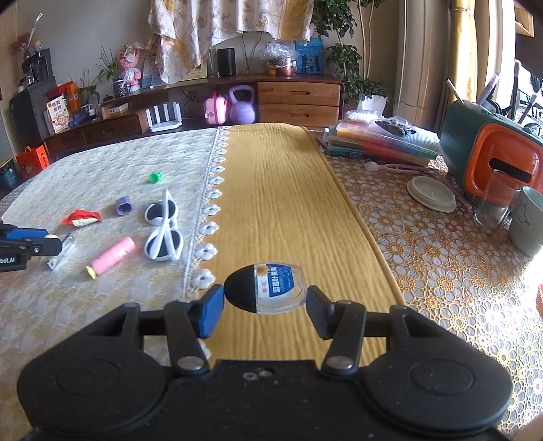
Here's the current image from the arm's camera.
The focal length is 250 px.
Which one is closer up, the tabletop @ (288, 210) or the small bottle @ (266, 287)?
the small bottle

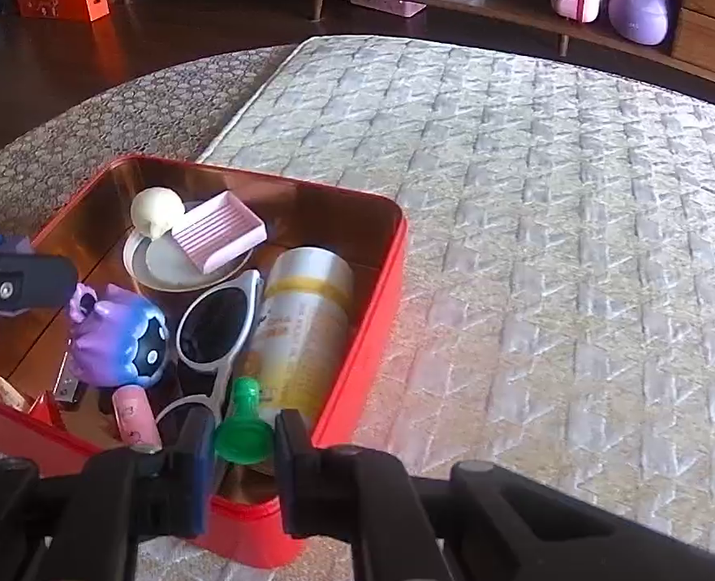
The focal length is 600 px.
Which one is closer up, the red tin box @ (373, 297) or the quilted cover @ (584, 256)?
the red tin box

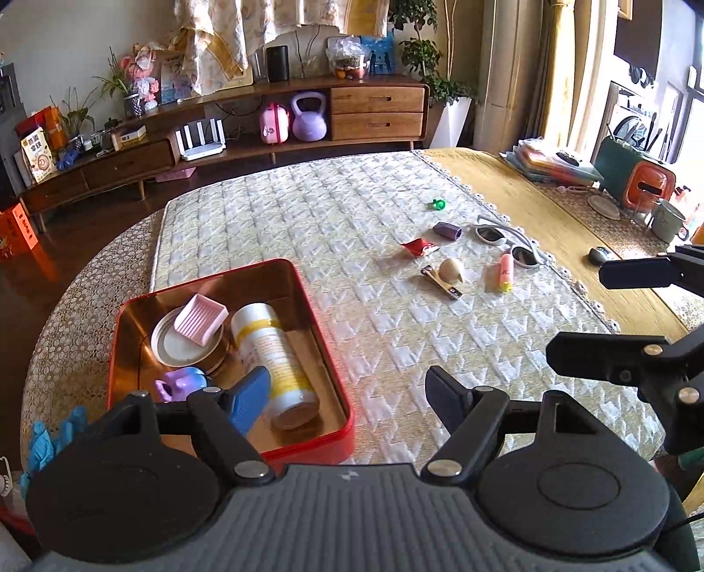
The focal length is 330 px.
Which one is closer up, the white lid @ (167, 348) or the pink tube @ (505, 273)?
the white lid

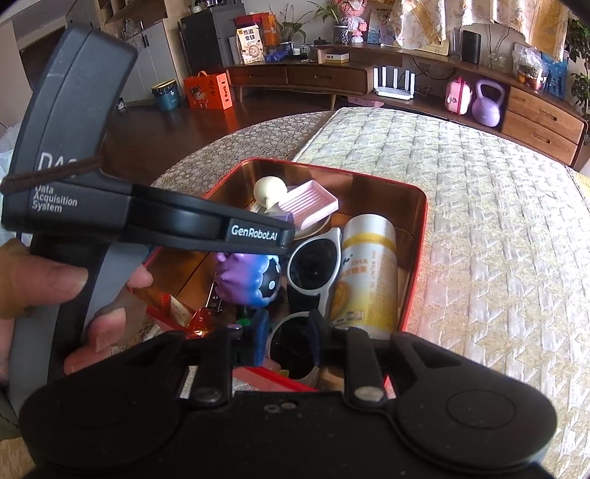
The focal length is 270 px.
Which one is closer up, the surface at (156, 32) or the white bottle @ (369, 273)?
the white bottle @ (369, 273)

